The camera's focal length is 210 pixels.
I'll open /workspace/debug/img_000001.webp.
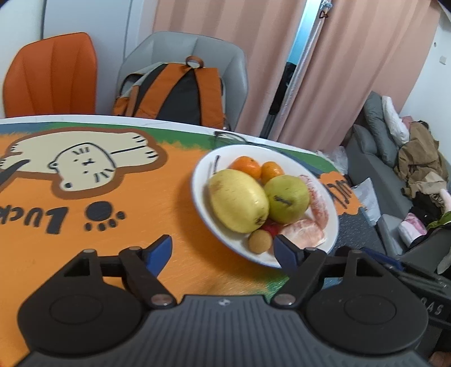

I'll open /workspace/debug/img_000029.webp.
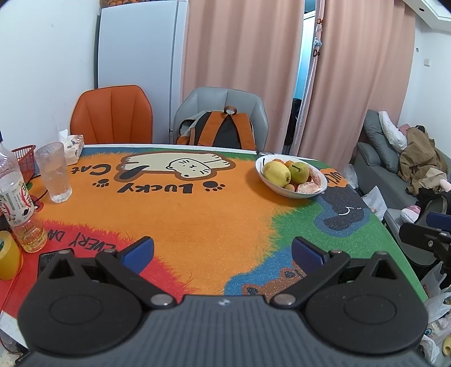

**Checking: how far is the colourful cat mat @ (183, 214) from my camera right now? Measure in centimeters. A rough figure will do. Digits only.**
42

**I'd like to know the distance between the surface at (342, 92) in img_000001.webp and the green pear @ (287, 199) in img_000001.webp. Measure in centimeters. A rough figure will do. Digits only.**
171

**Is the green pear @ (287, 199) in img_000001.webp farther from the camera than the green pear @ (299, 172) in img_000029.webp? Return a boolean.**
false

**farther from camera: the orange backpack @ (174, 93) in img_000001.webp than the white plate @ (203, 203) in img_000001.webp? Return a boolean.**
true

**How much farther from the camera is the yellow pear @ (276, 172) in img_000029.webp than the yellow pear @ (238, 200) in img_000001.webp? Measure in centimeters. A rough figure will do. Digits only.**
28

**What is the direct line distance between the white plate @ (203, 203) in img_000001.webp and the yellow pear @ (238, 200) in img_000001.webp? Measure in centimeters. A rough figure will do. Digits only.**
4

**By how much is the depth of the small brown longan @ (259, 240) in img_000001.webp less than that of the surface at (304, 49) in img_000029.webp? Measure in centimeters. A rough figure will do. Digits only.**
124

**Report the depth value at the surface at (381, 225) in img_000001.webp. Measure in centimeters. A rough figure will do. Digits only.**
87

